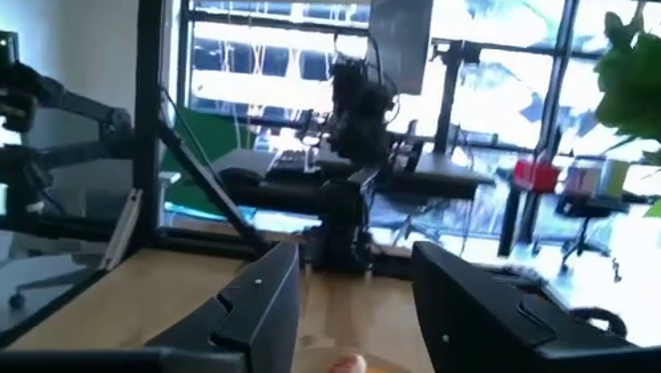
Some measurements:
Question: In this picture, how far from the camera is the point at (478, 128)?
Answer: 145.7 in

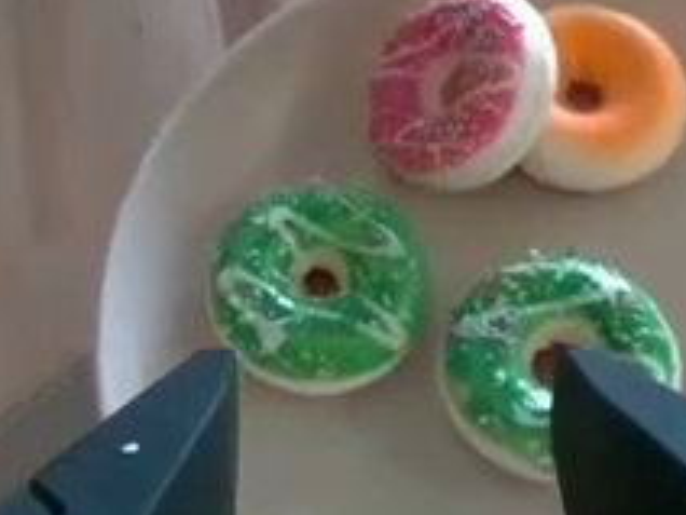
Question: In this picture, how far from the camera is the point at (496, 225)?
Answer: 9.8 in

